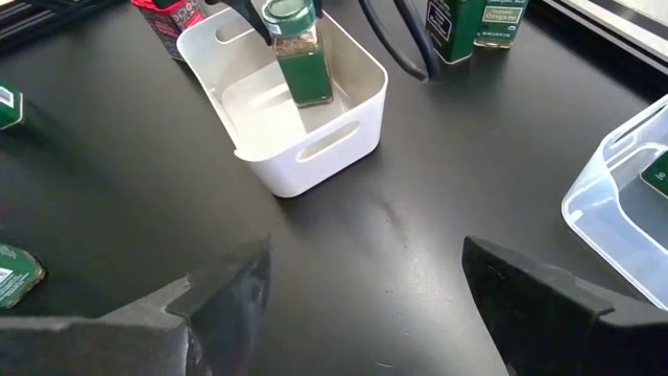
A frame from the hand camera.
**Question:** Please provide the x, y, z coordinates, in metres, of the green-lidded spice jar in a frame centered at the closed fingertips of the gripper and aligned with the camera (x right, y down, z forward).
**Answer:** [-0.045, -0.140, 0.203]

